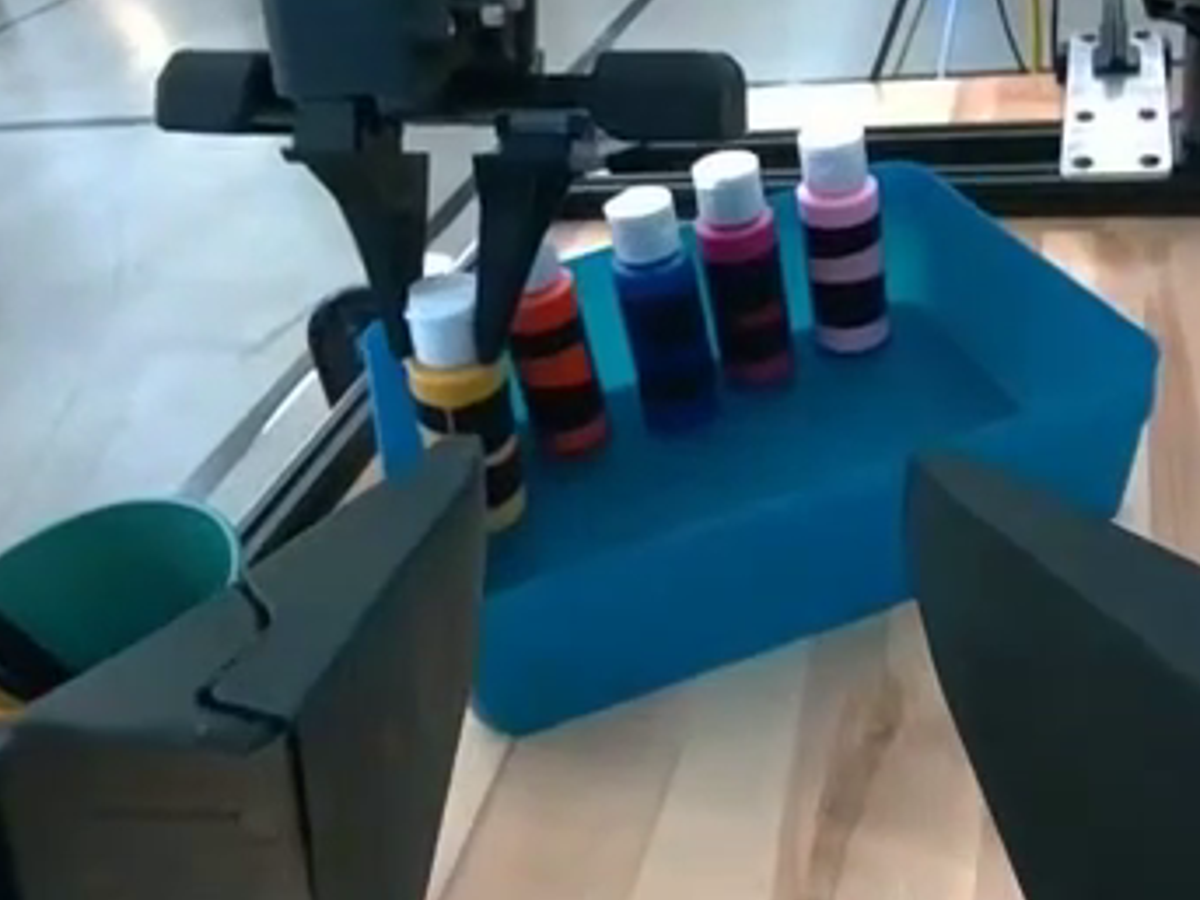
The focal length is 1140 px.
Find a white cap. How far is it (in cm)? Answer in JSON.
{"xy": [729, 173], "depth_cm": 45.3}
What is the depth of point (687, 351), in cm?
46.6
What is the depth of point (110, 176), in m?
3.35
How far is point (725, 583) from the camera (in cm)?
34.8
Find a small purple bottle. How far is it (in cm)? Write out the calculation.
Pixel: (837, 194)
Edges: (832, 124), (850, 351)
Span in the image = √((850 − 832)² + (351 − 124)²) = 228 px
True span ≈ 10.0 cm
Distance from the camera = focal length × true span / span in the image = 1140 × 10.0 / 228 = 50.0 cm
